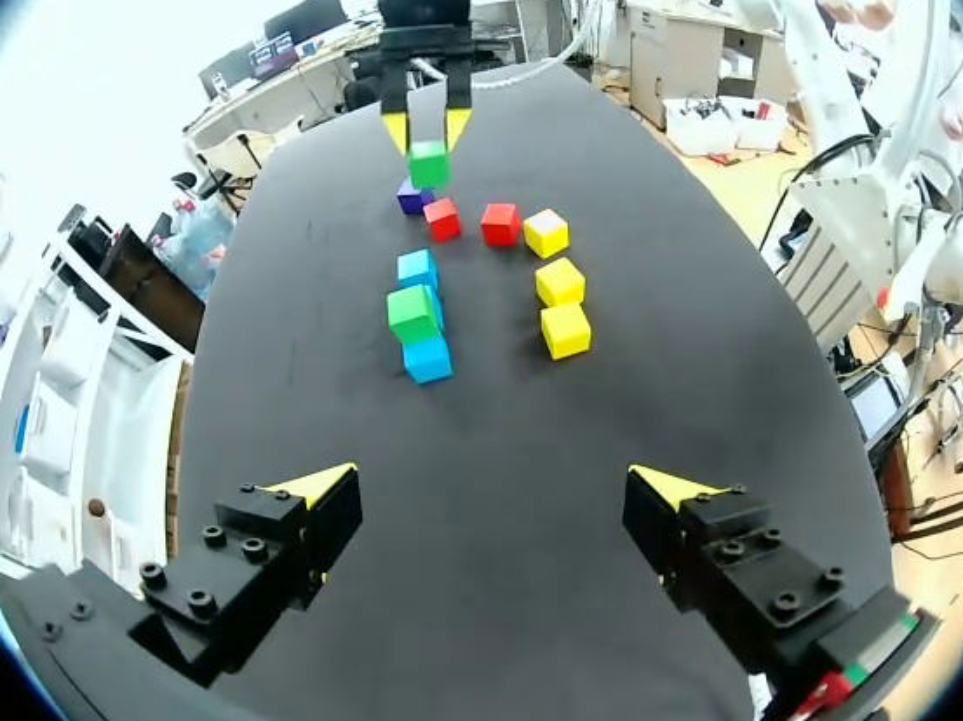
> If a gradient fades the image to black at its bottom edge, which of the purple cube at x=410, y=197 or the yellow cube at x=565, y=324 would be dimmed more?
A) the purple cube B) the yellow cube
B) the yellow cube
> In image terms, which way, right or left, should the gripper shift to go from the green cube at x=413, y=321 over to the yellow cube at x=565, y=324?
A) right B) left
A) right
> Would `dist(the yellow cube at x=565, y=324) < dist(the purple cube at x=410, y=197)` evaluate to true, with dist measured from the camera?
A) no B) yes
B) yes
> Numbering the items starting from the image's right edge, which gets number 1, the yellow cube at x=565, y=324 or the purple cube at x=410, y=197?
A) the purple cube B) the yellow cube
B) the yellow cube
